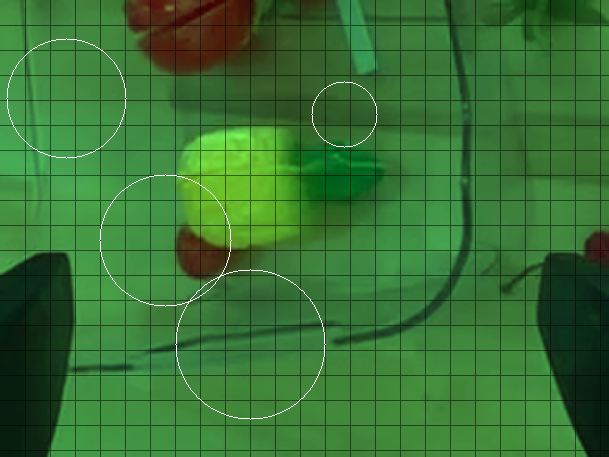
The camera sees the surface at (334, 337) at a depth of 34.1 centimetres.
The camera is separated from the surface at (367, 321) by 33.4 centimetres.
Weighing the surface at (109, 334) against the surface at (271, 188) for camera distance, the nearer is the surface at (271, 188).
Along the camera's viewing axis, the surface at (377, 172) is 31.4 centimetres out.
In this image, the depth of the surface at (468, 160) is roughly 31.4 centimetres.
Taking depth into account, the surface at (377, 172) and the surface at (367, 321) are 6.1 centimetres apart.
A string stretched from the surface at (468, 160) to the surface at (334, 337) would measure 8.9 centimetres.
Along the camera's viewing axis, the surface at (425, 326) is 32.3 centimetres out.
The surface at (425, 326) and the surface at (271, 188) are 7.9 centimetres apart.
